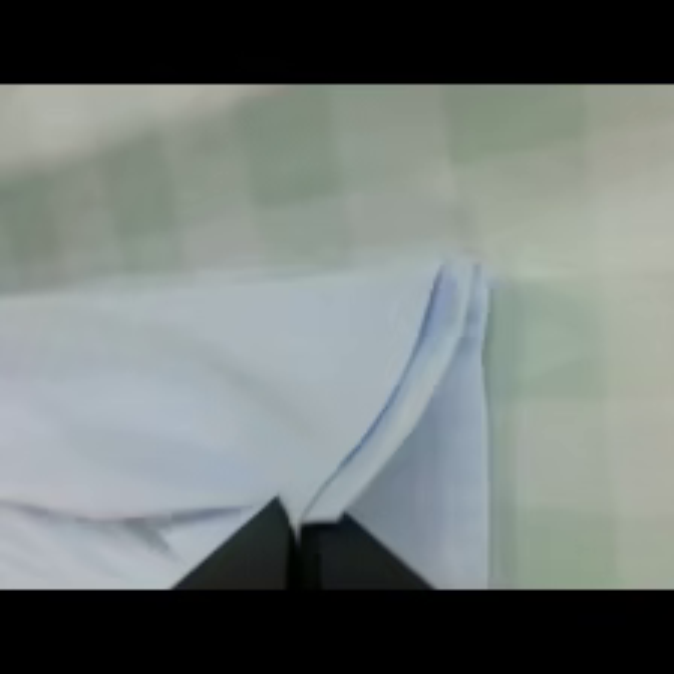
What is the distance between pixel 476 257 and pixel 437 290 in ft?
0.058

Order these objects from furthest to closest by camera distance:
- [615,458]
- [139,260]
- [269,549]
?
[139,260]
[615,458]
[269,549]

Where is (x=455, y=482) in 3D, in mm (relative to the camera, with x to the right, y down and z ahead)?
(59, 39, 249)

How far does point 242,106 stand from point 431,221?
3.25 inches

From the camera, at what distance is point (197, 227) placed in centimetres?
28.1

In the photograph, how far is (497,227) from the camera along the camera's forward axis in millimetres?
215

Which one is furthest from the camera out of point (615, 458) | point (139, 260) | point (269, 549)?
point (139, 260)

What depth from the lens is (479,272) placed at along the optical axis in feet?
0.726

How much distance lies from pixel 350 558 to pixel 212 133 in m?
0.179

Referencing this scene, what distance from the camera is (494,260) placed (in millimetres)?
219

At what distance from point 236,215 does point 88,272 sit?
96 millimetres

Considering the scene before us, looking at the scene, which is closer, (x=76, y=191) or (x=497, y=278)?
(x=497, y=278)

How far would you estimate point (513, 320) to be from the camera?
223mm

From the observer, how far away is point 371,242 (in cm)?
24.0

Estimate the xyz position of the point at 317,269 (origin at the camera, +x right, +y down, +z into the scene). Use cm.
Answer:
(0.9, -3.9, 25.7)

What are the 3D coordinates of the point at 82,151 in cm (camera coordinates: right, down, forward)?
(-9.2, -9.7, 30.2)

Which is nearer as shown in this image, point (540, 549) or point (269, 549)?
point (269, 549)

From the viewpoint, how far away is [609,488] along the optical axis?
22.5 cm

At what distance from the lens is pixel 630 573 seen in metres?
0.230

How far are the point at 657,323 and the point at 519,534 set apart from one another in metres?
0.090

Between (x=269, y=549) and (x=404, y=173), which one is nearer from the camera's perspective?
(x=269, y=549)

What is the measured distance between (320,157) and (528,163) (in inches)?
2.79

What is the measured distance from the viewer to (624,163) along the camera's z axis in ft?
0.625
